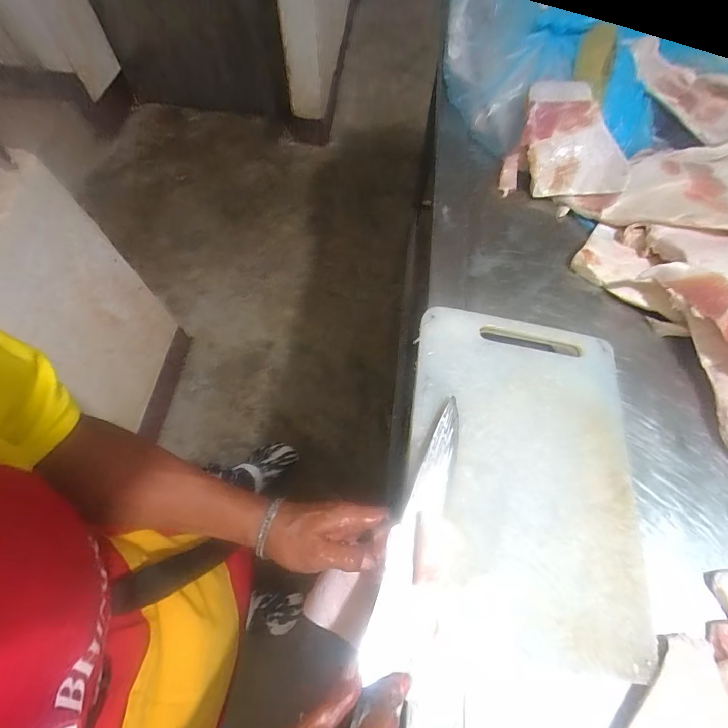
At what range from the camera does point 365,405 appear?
1243 mm

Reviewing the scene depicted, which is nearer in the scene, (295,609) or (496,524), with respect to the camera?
(496,524)

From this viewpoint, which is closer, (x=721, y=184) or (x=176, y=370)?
(x=721, y=184)

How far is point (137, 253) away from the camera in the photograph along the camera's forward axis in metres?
1.470

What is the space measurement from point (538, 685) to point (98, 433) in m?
0.439

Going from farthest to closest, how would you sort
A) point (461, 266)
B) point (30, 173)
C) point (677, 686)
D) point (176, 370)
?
point (176, 370)
point (30, 173)
point (461, 266)
point (677, 686)

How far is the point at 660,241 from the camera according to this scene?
505mm

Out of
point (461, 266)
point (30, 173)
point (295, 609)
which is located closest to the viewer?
point (461, 266)

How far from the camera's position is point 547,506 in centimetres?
38.0

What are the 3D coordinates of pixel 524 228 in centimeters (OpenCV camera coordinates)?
(24.4, -20.6, 58.5)

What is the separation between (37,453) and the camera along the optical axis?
282mm

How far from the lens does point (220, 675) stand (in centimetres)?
42.2

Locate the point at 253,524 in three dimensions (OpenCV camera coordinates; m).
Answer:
(-0.101, 0.147, 0.353)

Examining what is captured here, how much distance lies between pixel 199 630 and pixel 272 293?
52.13 inches

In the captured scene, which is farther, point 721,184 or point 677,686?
point 721,184

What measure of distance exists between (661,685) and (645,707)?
2.3 cm

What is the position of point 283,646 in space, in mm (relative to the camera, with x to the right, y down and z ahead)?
(-207, 727, 991)

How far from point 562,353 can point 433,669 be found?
35.3 centimetres

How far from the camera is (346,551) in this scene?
341 mm

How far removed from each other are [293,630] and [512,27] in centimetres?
133.5

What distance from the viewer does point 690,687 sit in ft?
1.080

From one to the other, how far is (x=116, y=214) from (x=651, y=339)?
1656 mm

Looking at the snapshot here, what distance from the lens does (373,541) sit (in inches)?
14.20
